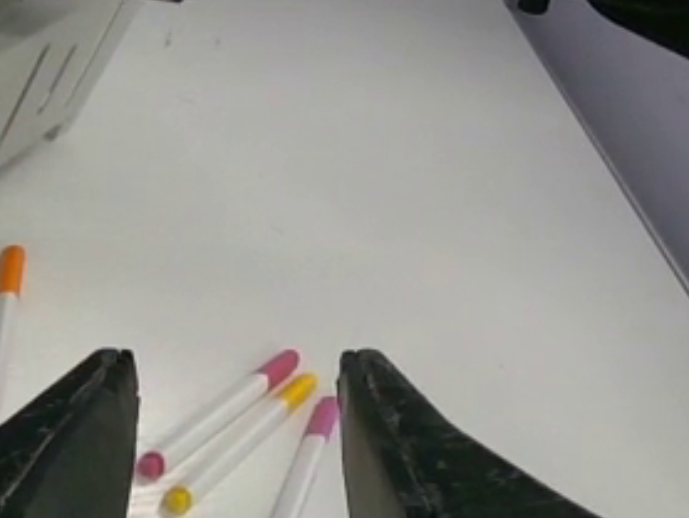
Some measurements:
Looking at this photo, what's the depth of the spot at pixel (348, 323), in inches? Somewhere near 23.3 inches.
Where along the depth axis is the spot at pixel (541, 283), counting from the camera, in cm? Close to 74.1 centimeters.
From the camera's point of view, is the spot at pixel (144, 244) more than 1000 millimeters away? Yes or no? no
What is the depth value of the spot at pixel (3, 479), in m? Roughly 0.089 meters.
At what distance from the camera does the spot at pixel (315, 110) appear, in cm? The spot at pixel (315, 110) sits about 70.3 centimeters away.
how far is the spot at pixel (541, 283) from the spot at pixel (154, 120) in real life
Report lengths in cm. I get 31.9 centimeters.
